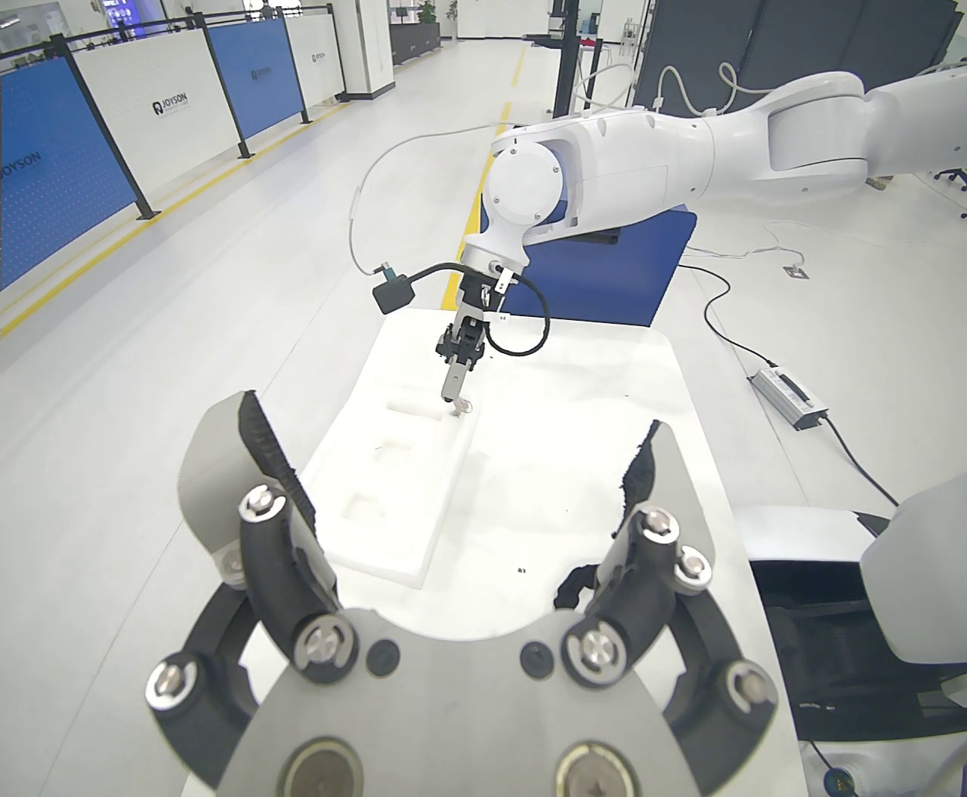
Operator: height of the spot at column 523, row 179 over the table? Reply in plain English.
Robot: Its height is 35.6 centimeters.
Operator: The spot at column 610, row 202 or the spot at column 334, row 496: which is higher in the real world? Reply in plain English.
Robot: The spot at column 610, row 202 is higher.
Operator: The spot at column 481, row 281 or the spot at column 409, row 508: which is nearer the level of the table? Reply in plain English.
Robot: The spot at column 409, row 508 is lower.
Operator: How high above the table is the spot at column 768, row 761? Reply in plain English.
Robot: Its height is 0.0 centimeters.
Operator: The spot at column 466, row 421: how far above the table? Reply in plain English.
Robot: It's 3.5 centimeters up.
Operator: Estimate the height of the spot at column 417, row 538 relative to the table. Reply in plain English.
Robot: It's 3.9 centimeters up.
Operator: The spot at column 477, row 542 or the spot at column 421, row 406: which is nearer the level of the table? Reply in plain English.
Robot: It's the spot at column 477, row 542.
